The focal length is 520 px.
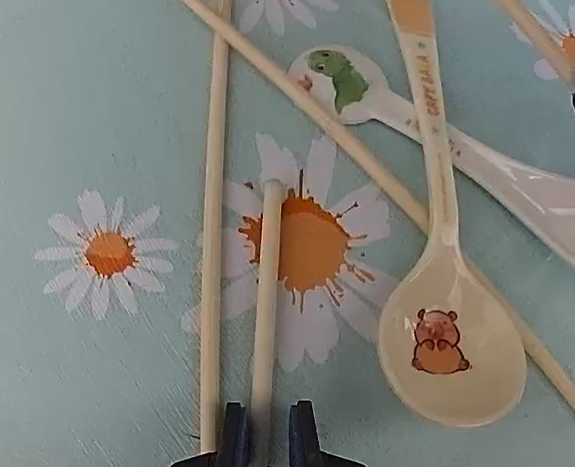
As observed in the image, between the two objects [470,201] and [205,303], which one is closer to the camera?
[205,303]

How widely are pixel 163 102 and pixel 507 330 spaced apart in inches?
4.79

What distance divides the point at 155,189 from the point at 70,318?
0.142ft

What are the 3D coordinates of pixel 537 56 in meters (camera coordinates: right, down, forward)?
(0.101, -0.074, 0.184)

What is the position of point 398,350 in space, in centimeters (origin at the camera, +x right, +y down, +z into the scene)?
(2.9, 3.0, 12.9)

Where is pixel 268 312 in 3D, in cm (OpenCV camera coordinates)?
(-0.5, 2.1, 13.6)

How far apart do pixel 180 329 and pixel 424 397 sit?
0.213ft

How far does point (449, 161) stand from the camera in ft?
0.489

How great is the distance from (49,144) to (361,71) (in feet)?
0.333

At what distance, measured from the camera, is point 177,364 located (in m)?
0.129

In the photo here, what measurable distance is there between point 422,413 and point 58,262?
10.3 cm

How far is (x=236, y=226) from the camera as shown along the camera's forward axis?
0.143 m

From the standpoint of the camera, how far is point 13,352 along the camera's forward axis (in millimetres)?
124

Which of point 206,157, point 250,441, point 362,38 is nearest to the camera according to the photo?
point 250,441

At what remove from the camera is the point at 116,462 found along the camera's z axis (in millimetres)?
118

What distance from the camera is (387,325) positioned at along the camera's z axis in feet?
0.426

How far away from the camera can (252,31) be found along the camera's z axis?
0.168m

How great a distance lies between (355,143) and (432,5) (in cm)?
7.9

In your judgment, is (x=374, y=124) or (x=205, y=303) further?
(x=374, y=124)

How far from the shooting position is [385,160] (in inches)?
6.16

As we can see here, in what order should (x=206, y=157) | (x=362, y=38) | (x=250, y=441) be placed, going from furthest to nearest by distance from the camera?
(x=362, y=38) → (x=206, y=157) → (x=250, y=441)

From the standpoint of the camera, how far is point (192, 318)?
133 mm

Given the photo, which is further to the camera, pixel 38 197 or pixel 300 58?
pixel 300 58
